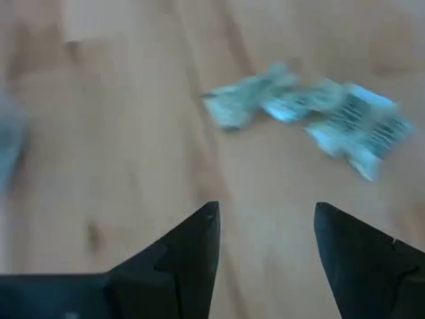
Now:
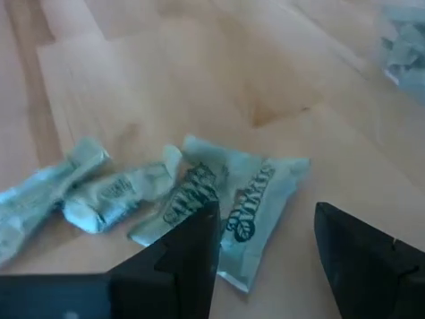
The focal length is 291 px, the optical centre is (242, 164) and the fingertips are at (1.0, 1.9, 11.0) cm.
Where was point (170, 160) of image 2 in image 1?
[335, 91]
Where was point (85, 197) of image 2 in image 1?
[283, 100]
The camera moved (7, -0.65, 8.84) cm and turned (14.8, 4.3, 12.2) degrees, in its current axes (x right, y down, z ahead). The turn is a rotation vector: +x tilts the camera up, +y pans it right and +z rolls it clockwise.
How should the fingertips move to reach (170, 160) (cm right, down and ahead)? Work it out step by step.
Match in image 1: (335, 91)
Lens distortion: small
Without the rotation = (335, 91) rotated by (-14.8, -4.3, -12.2) degrees = (300, 153)
Parallax in x = 300 - 170 = 130 px
Pixels from centre = 300 - 242 = 58 px
Depth = (focal length · move right - pixels from centre · move ahead) / parallax = (291 · 7 - 58 · 8.84) / 130 = (2037 - 512.72) / 130 = 1524.28 / 130 = 11.7 cm
Right of the camera = (x - centre x) · depth / focal length = (170 - 242) · 11.7 / 291 = -2.9 cm
Down from the camera = (y - centre y) · depth / focal length = (160 - 164) · 11.7 / 291 = -0.2 cm
Offset = (right, down, depth) - fingertips = (-2.9, -0.2, 11.7) - (1.0, 1.9, 11.0) = (-3.9, -2.1, 0.7) cm
Between the fingers? maybe
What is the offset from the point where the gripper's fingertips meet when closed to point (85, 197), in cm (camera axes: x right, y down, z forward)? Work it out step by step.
Match in image 1: (283, 100)
Lens distortion: small
Without the rotation = (283, 100) rotated by (-14.8, -4.3, -12.2) degrees = (254, 171)
Parallax in x = 254 - 85 = 169 px
Pixels from centre = 254 - 242 = 12 px
Depth = (focal length · move right - pixels from centre · move ahead) / parallax = (291 · 7 - 12 · 8.84) / 169 = (2037 - 106.08) / 169 = 1930.92 / 169 = 11.4 cm
Right of the camera = (x - centre x) · depth / focal length = (85 - 242) · 11.4 / 291 = -6.2 cm
Down from the camera = (y - centre y) · depth / focal length = (197 - 164) · 11.4 / 291 = 1.3 cm
Offset = (right, down, depth) - fingertips = (-6.2, 1.3, 11.4) - (1.0, 1.9, 11.0) = (-7.2, -0.6, 0.4) cm
Between the fingers? no
